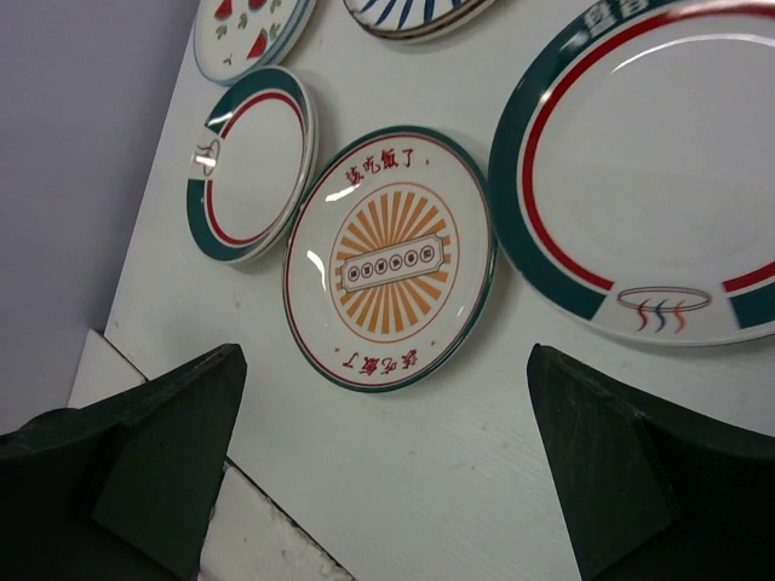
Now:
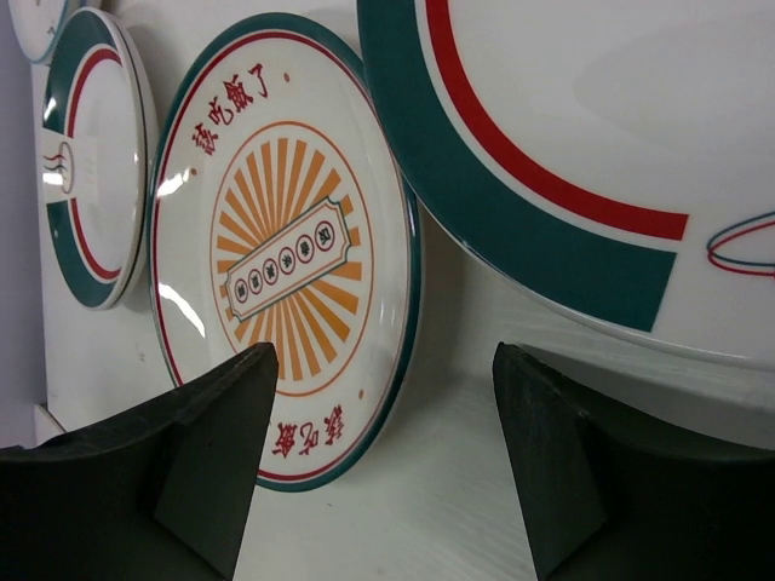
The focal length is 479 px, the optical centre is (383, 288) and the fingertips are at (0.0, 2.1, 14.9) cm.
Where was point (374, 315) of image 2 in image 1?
[450, 303]
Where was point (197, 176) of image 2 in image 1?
[340, 196]
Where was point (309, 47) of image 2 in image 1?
[448, 152]
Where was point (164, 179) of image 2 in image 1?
[316, 192]
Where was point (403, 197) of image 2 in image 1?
[490, 246]
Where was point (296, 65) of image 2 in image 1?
[436, 158]
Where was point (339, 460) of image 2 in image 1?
[412, 376]
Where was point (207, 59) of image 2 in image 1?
[377, 135]
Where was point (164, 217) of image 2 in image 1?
[307, 214]
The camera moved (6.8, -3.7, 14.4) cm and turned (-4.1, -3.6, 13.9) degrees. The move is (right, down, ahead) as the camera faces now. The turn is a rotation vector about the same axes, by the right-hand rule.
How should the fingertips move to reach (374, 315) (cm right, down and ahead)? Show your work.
In image 1: (450, 303)
Lens distortion: small
With the camera's turn undone = (450, 303) rotated by (4.1, 3.6, -13.9) degrees = (478, 249)
Shift in x = 478 - 374 = 104 px
Pixels from centre = 478 - 383 = 95 px
Depth = (focal length * move right - pixels from centre * move ahead) / shift = (479 * 6.8 - 95 * 14.4) / 104 = (3257.2 - 1368) / 104 = 1889.2 / 104 = 18.2 cm
Right of the camera = (x - centre x) * depth / focal length = (374 - 383) * 18.2 / 479 = -0.3 cm
Down from the camera = (y - centre y) * depth / focal length = (315 - 288) * 18.2 / 479 = 1.0 cm
From the fingertips = (right, down, depth) - fingertips = (-0.3, 1.0, 18.2) - (0.0, 2.1, 14.9) = (-0.3, -1.1, 3.3) cm
Between the fingers? no
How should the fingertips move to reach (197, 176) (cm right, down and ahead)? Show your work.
In image 1: (340, 196)
Lens distortion: small
With the camera's turn undone = (340, 196) rotated by (4.1, 3.6, -13.9) degrees = (344, 170)
Shift in x = 344 - 197 = 147 px
Pixels from centre = 344 - 383 = -39 px
Depth = (focal length * move right - pixels from centre * move ahead) / shift = (479 * 6.8 - (-39) * 14.4) / 147 = (3257.2 - (-561.6)) / 147 = 3818.8 / 147 = 26.0 cm
Right of the camera = (x - centre x) * depth / focal length = (197 - 383) * 26.0 / 479 = -10.1 cm
Down from the camera = (y - centre y) * depth / focal length = (176 - 288) * 26.0 / 479 = -6.1 cm
From the fingertips = (right, down, depth) - fingertips = (-10.1, -6.1, 26.0) - (0.0, 2.1, 14.9) = (-10.1, -8.2, 11.1) cm
Between the fingers? no
